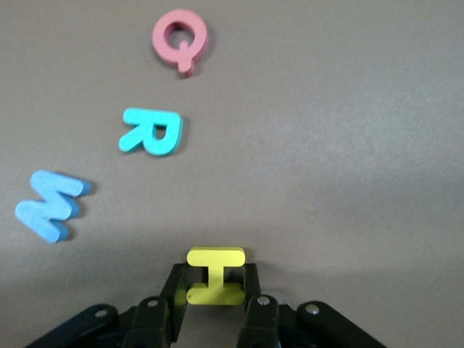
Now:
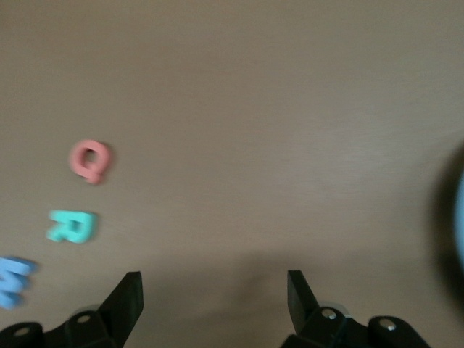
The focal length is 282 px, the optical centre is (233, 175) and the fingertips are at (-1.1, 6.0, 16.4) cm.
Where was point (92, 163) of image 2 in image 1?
[185, 45]
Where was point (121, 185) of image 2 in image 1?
[220, 82]
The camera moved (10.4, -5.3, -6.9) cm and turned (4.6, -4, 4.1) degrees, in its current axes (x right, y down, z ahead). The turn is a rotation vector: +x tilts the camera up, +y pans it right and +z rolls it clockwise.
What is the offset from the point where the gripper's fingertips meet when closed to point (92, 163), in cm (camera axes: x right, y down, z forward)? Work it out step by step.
In image 1: (185, 45)
Lens distortion: small
Corrected for the turn = (185, 45) rotated by (-4.6, 4, -4.1) degrees = (198, 76)
Disparity in x = 198 - 92 = 106 px
Pixels from centre = 198 - 233 = -35 px
Depth = (focal length * move right - pixels from centre * move ahead) / disparity = (282 * 10.4 - (-35) * (-6.9)) / 106 = (2932.8 - 241.5) / 106 = 2691.3 / 106 = 25.4 cm
Right of the camera = (x - centre x) * depth / focal length = (92 - 233) * 25.4 / 282 = -12.7 cm
Down from the camera = (y - centre y) * depth / focal length = (163 - 175) * 25.4 / 282 = -1.1 cm
From the fingertips = (right, down, depth) - fingertips = (-12.7, -1.1, 25.4) - (-1.1, 6.0, 16.4) = (-11.6, -7.1, 9.0) cm
Between the fingers? no
